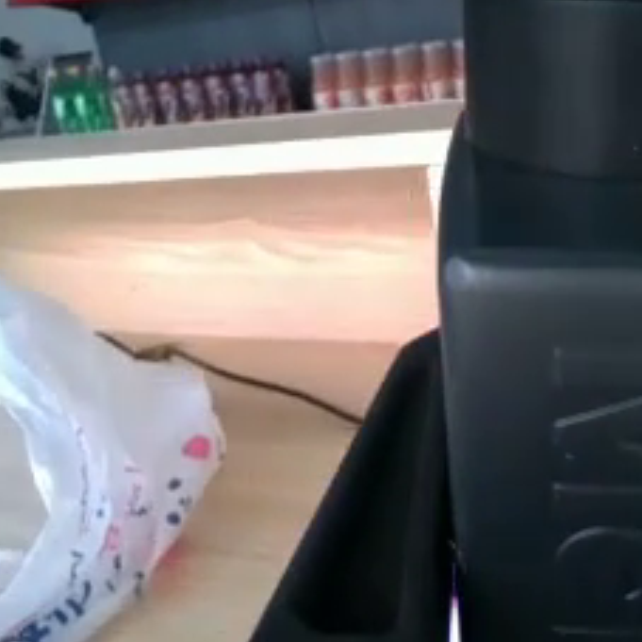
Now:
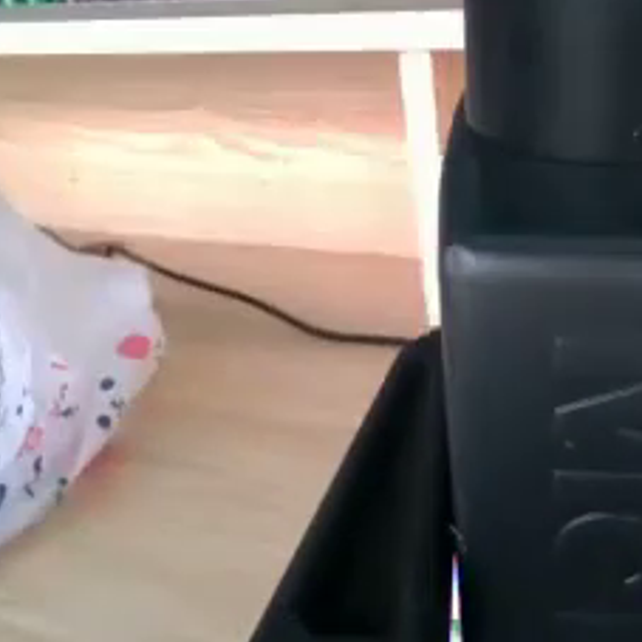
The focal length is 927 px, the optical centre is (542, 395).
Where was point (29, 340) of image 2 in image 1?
[105, 448]
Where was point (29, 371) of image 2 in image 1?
[107, 476]
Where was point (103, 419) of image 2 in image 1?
[172, 516]
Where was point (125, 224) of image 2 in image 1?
[181, 327]
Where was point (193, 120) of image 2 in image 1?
[241, 229]
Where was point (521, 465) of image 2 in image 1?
on the gripper
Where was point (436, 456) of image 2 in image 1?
on the gripper
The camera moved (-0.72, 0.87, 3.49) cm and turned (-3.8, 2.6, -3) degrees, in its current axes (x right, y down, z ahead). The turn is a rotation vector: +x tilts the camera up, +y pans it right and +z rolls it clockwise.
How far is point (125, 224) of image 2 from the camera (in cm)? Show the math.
Match in image 1: (181, 327)
Lens distortion: small
With the camera's turn undone = (181, 327) rotated by (3.8, -2.6, 3) degrees = (134, 242)
Shift in y = 242 - 224 = 18 px
Pixels from centre = 242 - 395 = -153 px
Depth = (focal length × move down - pixels from centre × move ahead) / shift = (927 × 0.87 - (-153) × 3.49) / 18 = (806.49 - (-533.97)) / 18 = 1340.46 / 18 = 74.5 cm
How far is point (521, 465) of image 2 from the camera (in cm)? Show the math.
Match in image 1: it moves with the camera, so can't triangulate
Estimated depth ≈ 8.4 cm
